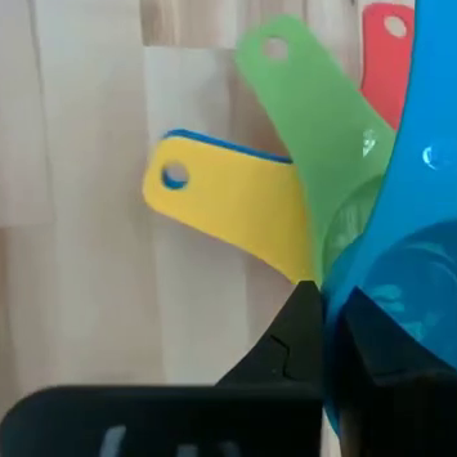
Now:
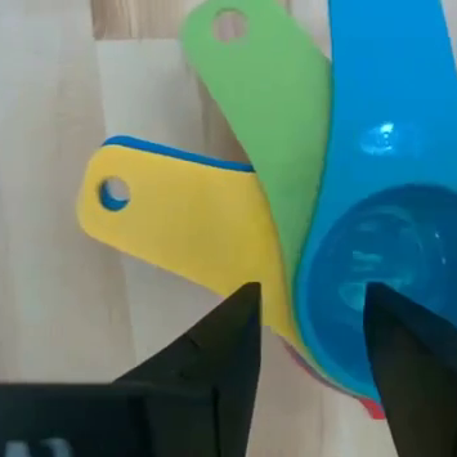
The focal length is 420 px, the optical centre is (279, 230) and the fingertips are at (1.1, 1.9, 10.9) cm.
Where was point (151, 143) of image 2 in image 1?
[210, 137]
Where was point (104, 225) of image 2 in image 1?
[166, 201]
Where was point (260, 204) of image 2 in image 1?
[297, 192]
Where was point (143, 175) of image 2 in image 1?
[202, 162]
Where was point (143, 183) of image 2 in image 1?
[202, 169]
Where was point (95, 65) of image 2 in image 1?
[142, 67]
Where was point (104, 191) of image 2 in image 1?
[166, 172]
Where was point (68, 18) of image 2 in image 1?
[121, 23]
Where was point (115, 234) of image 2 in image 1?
[175, 209]
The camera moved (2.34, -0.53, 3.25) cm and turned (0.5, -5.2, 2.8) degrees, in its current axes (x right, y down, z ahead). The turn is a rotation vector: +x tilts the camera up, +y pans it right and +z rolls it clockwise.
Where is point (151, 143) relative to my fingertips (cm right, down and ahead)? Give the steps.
In image 1: (210, 137)
Lens distortion: small
Corrected for the turn = (210, 137) rotated by (-0.5, 5.2, -2.8) degrees = (244, 144)
Shift in x = 244 - 151 = 93 px
Pixels from centre = 244 - 279 = -35 px
Depth = (focal length · move right - pixels from centre · move ahead) / shift = (420 · 2.34 - (-35) · 3.25) / 93 = (982.8 - (-113.75)) / 93 = 1096.55 / 93 = 11.8 cm
Right of the camera = (x - centre x) · depth / focal length = (151 - 279) · 11.8 / 420 = -3.6 cm
Down from the camera = (y - centre y) · depth / focal length = (143 - 230) · 11.8 / 420 = -2.4 cm
From the fingertips = (right, down, depth) - fingertips = (-3.6, -2.4, 11.8) - (1.1, 1.9, 10.9) = (-4.7, -4.3, 0.9) cm
Would the fingertips close on that exact spot? no
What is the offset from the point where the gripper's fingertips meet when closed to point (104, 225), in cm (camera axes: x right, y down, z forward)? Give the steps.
In image 1: (166, 201)
Lens distortion: small
Corrected for the turn = (166, 201) rotated by (-0.5, 5.2, -2.8) degrees = (205, 210)
Shift in x = 205 - 104 = 101 px
Pixels from centre = 205 - 279 = -74 px
Depth = (focal length · move right - pixels from centre · move ahead) / shift = (420 · 2.34 - (-74) · 3.25) / 101 = (982.8 - (-240.5)) / 101 = 1223.3 / 101 = 12.1 cm
Right of the camera = (x - centre x) · depth / focal length = (104 - 279) · 12.1 / 420 = -5.0 cm
Down from the camera = (y - centre y) · depth / focal length = (225 - 230) · 12.1 / 420 = -0.1 cm
From the fingertips = (right, down, depth) - fingertips = (-5.0, -0.1, 12.1) - (1.1, 1.9, 10.9) = (-6.1, -2.0, 1.2) cm
Would the fingertips close on that exact spot? no
